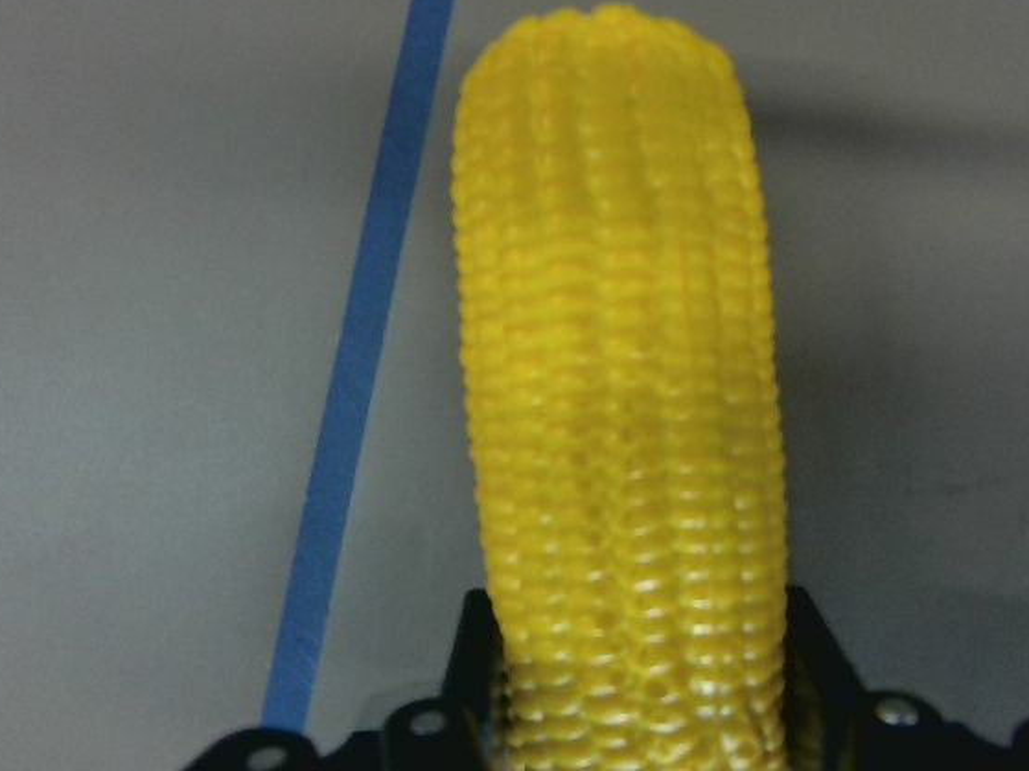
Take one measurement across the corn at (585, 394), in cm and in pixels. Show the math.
True size ≈ 4.8 cm
Endpoints: (466, 403), (774, 381)
Size in the image = √((774 - 466)² + (403 - 381)²) = 309 px
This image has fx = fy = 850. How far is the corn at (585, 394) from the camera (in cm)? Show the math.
Distance = focal length × true size / size in the image = 850 × 4.8 / 309 = 13.2 cm
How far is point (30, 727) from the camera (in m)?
0.19
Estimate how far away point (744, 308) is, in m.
0.13
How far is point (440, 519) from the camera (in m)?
0.17
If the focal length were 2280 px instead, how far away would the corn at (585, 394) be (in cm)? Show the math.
Distance = focal length × true size / size in the image = 2280 × 4.8 / 309 = 35.4 cm
